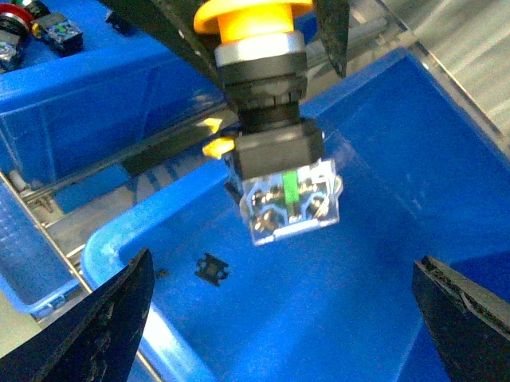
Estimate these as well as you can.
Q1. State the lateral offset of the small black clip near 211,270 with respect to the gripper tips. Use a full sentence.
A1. The side-to-side move that centers the gripper on the small black clip near 211,270 is 0.058 m left.

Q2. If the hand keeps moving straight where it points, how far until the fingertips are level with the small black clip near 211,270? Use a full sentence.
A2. The fingertips would come level with the small black clip near 211,270 after a forward move of 0.190 m.

